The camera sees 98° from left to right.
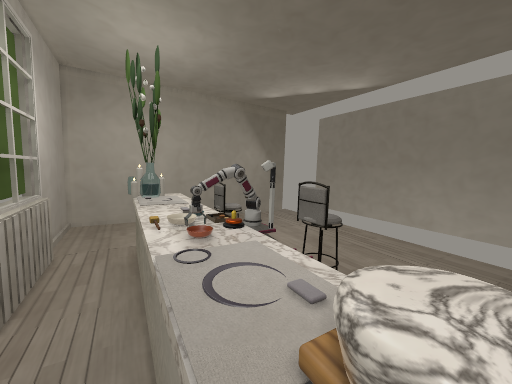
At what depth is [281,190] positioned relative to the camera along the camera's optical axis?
785.9cm

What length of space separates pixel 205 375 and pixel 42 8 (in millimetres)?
4632

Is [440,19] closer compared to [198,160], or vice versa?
[440,19]

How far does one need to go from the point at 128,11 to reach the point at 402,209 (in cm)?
731.3

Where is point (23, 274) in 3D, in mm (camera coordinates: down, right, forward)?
(861, -2426, 2317)

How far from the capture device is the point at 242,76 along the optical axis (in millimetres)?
4894

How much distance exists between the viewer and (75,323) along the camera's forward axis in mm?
1984

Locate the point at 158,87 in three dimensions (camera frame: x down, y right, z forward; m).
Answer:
(-1.259, -1.175, 2.675)

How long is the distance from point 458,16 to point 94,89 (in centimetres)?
650.1

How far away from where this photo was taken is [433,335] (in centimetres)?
30.1

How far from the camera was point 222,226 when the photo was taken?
181.4 centimetres

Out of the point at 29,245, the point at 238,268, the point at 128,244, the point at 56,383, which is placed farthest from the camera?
the point at 128,244

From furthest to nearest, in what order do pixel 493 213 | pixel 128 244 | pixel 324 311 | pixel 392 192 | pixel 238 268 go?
pixel 392 192, pixel 493 213, pixel 128 244, pixel 238 268, pixel 324 311

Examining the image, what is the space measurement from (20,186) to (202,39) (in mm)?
3281

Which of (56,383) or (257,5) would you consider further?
(257,5)

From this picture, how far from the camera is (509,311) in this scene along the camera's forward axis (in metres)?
0.347

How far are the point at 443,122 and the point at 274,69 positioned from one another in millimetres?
4383

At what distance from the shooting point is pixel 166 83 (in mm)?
5456

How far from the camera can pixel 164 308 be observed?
2.606ft

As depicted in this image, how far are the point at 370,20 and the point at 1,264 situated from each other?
4821 millimetres

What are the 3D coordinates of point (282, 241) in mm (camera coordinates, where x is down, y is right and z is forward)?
(995, 533, 4464)

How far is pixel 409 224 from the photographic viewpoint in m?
6.132

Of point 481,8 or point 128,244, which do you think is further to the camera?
point 128,244
